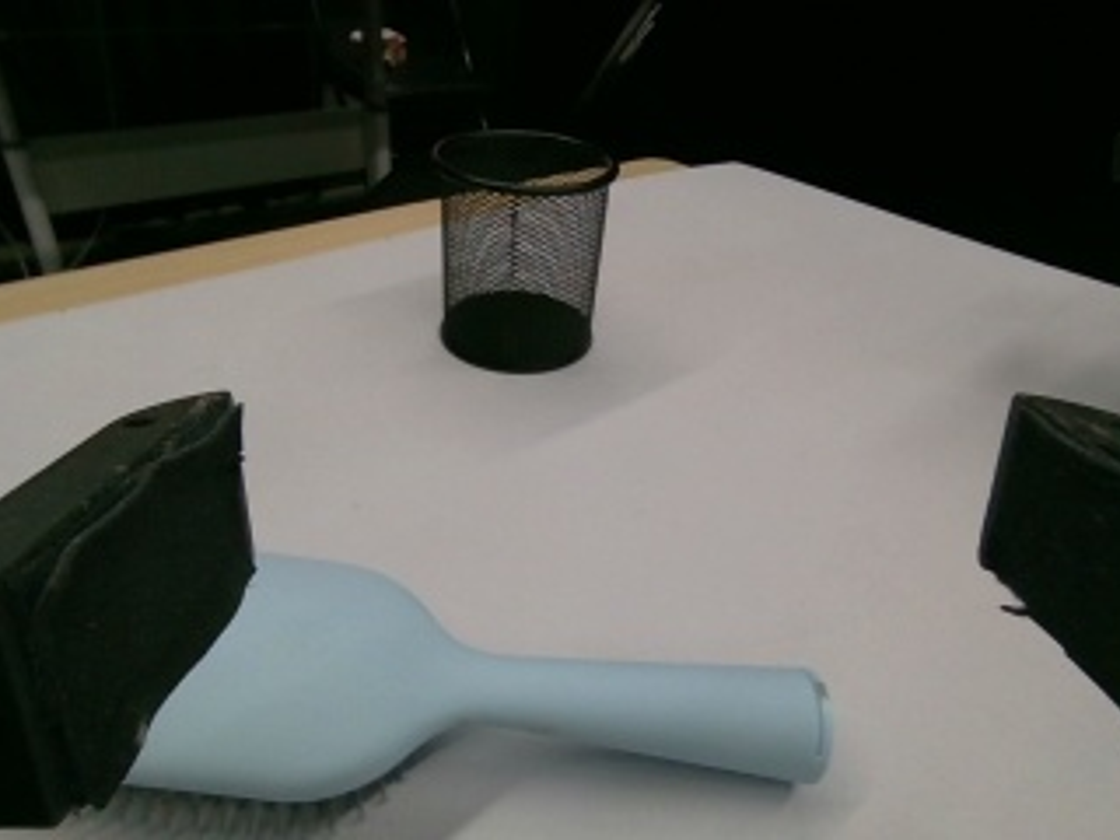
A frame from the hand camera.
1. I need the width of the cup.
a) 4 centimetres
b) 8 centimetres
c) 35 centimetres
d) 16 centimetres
b
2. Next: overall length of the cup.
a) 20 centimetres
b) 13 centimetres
b
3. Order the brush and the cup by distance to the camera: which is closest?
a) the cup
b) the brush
b
